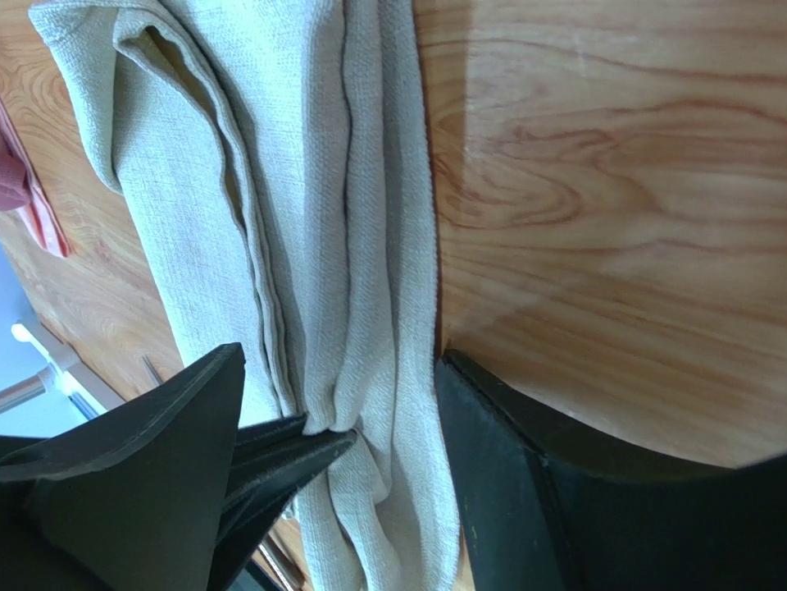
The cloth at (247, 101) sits 15.3 cm from the camera.
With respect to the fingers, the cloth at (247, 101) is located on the left.
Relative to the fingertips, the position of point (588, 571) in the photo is lower.
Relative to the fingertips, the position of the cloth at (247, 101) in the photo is higher.
